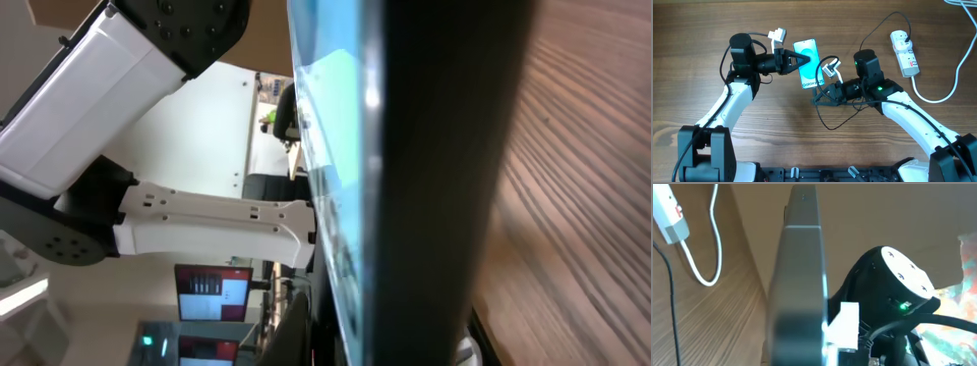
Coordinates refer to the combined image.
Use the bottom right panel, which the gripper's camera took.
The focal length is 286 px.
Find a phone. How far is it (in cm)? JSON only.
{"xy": [798, 302], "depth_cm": 5.7}
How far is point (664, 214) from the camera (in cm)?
45.2
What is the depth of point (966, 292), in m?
2.338
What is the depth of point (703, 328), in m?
0.529
